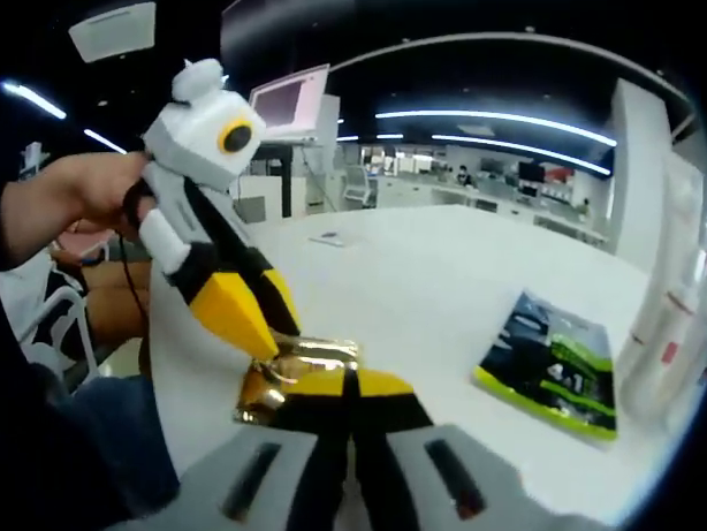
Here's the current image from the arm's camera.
distance camera to the surface at (488, 447) (metres): 0.080
distance camera to the surface at (515, 189) (metres): 3.917
distance camera to the surface at (478, 272) (metres): 0.288
distance camera to the surface at (366, 293) (metres): 0.223
distance camera to the surface at (366, 249) (metres): 0.340
distance camera to the surface at (422, 154) (metres): 4.939
the surface at (295, 335) camera depth (metres): 0.140
d(the surface at (295, 335), the surface at (488, 447)) (metres): 0.128
